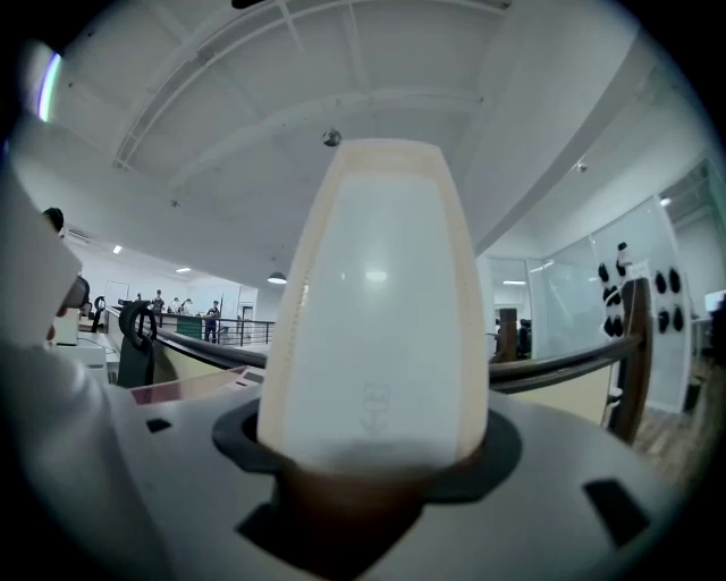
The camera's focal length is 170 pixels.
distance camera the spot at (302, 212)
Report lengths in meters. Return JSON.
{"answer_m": 3.646}
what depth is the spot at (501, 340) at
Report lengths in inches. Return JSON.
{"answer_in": 62.7}
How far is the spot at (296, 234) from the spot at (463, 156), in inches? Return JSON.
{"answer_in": 166.8}
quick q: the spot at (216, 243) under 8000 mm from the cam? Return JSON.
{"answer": true}
